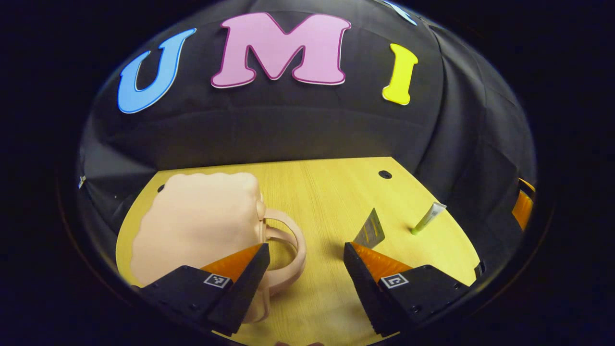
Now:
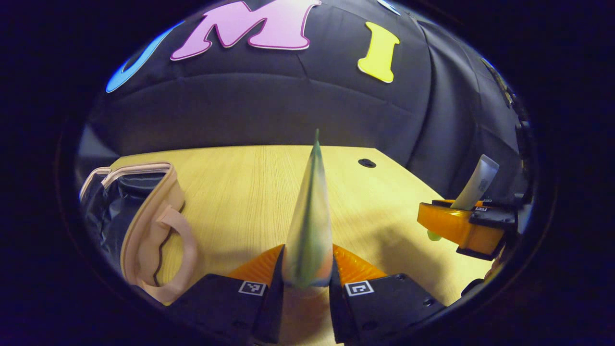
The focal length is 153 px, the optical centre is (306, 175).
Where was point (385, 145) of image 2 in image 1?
[398, 153]
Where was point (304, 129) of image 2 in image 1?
[338, 147]
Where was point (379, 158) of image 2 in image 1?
[394, 168]
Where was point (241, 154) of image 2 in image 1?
[291, 168]
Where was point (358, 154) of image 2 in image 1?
[378, 166]
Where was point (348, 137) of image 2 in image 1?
[370, 151]
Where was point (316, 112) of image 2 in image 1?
[348, 135]
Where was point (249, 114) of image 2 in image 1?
[296, 138]
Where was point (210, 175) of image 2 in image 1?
[274, 189]
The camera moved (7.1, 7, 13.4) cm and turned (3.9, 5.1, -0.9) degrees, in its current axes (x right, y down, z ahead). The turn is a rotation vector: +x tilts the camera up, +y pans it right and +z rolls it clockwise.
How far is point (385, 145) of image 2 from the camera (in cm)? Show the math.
Same point in image 1: (398, 153)
Lens distortion: too large to triangulate
Depth by eye ≈ 50.6 cm
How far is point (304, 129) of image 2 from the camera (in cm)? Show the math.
Same point in image 1: (338, 147)
Lens distortion: too large to triangulate
Depth by eye ≈ 40.4 cm
